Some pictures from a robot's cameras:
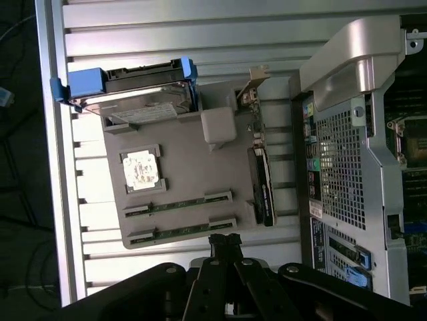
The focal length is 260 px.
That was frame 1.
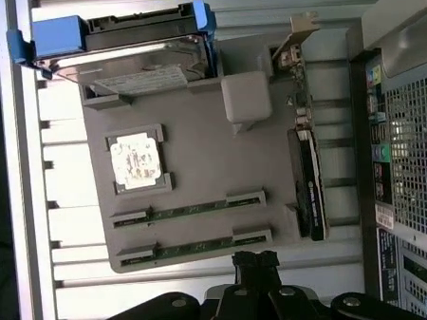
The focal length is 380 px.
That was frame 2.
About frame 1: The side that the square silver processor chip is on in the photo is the left.
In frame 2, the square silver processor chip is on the left.
